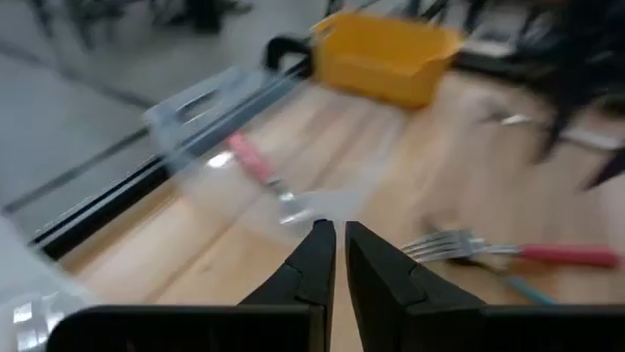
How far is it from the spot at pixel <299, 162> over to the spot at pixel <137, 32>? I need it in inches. ~137 inches
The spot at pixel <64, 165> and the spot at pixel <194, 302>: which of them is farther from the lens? the spot at pixel <64, 165>
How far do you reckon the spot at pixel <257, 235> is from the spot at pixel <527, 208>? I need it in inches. ~11 inches
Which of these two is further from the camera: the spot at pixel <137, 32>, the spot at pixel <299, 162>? the spot at pixel <137, 32>
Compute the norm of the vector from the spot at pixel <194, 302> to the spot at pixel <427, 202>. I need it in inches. ~9 inches
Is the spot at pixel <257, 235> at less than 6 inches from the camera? no
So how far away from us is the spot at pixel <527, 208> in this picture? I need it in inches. ~13 inches
